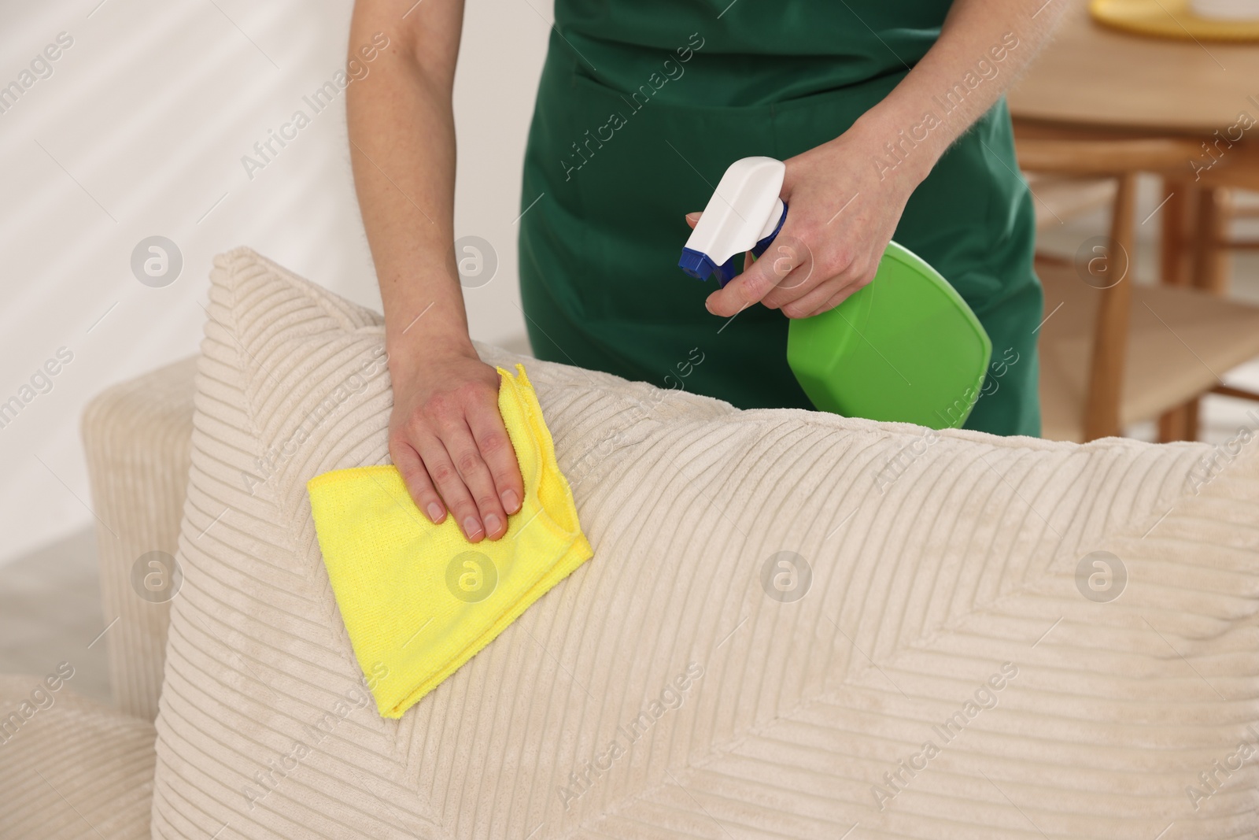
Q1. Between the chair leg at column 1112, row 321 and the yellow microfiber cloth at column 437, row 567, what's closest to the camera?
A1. I'd say the yellow microfiber cloth.

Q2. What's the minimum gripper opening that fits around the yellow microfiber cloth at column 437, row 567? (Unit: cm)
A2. 15.4 cm or so.

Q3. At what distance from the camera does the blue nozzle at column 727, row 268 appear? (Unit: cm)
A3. Roughly 123.8 cm from the viewpoint.

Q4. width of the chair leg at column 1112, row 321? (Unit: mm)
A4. I'd say 35 mm.

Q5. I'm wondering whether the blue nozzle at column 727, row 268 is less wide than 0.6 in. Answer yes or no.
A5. no

